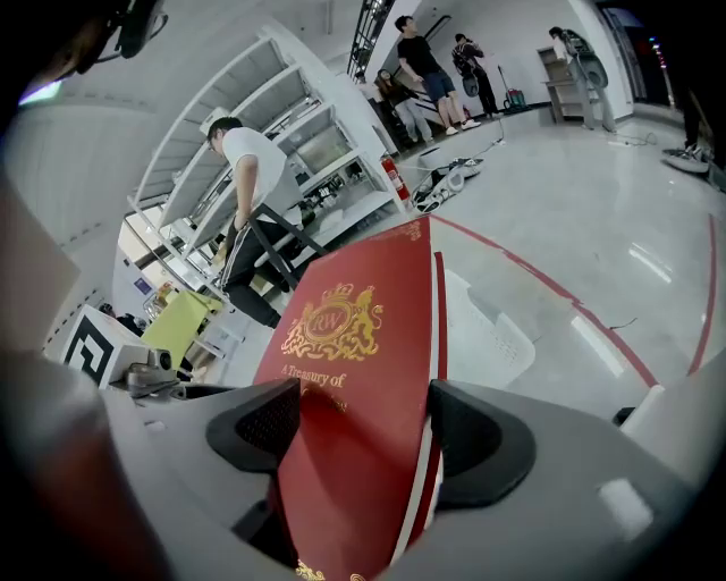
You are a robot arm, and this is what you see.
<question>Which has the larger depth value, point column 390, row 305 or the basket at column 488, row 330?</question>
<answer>the basket at column 488, row 330</answer>
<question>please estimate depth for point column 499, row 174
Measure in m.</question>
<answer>0.874 meters</answer>
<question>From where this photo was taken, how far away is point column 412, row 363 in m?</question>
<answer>0.080 meters</answer>
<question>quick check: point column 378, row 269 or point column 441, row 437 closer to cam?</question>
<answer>point column 441, row 437</answer>
